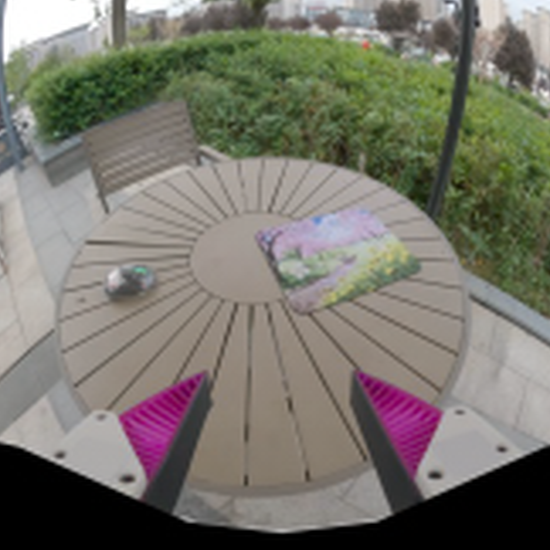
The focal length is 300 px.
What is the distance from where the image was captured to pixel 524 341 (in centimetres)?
122.6

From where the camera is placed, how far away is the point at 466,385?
43.84 inches

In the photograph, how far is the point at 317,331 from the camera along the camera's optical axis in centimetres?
44.6

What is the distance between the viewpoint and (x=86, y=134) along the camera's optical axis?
0.928 meters

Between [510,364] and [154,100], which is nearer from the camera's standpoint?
[510,364]

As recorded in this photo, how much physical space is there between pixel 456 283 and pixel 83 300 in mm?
719

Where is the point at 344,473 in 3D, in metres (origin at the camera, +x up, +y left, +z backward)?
(-0.246, -0.084, -0.298)

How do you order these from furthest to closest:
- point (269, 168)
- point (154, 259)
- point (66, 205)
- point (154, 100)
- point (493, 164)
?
1. point (154, 100)
2. point (66, 205)
3. point (493, 164)
4. point (269, 168)
5. point (154, 259)

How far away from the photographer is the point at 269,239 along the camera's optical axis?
1.933 feet

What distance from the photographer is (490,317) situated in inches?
53.65

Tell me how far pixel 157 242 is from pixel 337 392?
45.4 cm

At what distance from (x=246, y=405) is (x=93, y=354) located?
0.857 feet

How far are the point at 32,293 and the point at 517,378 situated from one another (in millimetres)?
2984

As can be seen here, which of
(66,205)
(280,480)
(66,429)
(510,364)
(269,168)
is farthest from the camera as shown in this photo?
(66,205)

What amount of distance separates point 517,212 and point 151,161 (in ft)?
6.678

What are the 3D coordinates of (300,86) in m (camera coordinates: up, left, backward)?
(1.458, -0.190, -1.967)

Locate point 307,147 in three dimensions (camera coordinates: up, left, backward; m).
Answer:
(0.955, -0.239, -2.083)

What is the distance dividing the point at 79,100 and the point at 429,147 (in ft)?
11.261

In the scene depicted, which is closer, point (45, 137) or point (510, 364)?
point (510, 364)

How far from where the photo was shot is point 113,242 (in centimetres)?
59.2

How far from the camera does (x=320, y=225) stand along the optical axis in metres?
0.618

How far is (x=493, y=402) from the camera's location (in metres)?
1.028

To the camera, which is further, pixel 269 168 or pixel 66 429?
pixel 66 429
